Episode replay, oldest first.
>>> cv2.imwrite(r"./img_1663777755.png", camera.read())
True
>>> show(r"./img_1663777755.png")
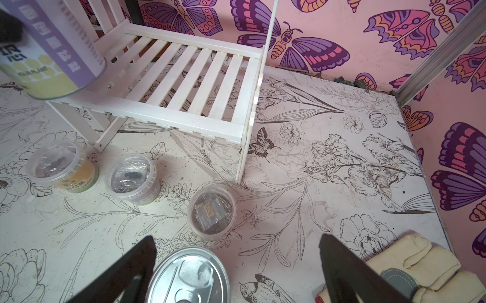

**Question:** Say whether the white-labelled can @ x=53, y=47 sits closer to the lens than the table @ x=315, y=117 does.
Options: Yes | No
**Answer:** Yes

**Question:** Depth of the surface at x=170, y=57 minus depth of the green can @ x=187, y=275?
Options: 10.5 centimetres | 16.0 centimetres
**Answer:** 16.0 centimetres

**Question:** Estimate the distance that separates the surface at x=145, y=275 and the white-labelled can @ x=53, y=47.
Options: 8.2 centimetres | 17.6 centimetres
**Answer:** 17.6 centimetres

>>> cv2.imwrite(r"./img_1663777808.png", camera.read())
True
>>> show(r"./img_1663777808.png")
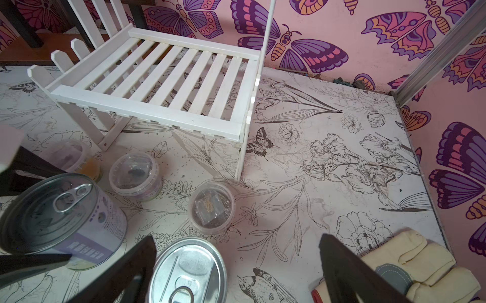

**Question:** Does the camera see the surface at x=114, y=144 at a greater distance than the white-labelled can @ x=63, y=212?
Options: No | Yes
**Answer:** Yes

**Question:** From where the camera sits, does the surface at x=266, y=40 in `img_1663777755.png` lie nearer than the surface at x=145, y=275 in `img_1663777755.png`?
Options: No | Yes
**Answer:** No

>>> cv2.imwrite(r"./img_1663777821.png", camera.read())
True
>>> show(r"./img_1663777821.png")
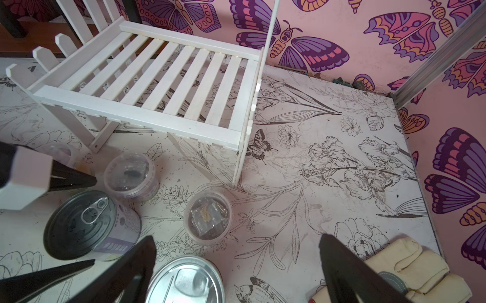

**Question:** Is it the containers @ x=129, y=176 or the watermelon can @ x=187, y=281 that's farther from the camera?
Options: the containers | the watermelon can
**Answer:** the containers

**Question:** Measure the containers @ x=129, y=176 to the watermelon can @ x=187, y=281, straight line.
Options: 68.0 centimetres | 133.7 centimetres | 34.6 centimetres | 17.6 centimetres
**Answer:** 17.6 centimetres

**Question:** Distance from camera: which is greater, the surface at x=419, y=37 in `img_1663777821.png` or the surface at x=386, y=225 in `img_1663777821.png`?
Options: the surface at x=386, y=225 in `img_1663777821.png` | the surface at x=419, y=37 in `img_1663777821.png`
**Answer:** the surface at x=419, y=37 in `img_1663777821.png`

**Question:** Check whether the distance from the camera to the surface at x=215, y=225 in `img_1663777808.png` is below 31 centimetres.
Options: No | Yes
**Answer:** Yes

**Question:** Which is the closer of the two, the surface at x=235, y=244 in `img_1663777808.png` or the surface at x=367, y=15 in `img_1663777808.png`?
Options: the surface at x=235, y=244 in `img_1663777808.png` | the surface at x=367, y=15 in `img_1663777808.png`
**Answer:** the surface at x=235, y=244 in `img_1663777808.png`

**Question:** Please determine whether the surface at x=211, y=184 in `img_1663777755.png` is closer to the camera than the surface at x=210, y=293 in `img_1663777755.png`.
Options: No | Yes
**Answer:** No

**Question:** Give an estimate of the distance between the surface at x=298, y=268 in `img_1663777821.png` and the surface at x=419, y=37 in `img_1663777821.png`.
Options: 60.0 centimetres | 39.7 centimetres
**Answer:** 60.0 centimetres

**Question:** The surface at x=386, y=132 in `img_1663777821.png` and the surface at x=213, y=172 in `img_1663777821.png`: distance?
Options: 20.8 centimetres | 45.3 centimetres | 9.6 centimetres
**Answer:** 45.3 centimetres

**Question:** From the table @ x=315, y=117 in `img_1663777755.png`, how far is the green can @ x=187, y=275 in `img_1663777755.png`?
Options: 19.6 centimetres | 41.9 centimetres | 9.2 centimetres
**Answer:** 41.9 centimetres

